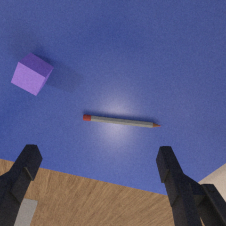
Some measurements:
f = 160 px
fingertip plane to the pencil: 4.6 inches
end effector tip to the cube distance: 5.1 inches
the pencil lateral offset from jaws: right by 1.0 inches
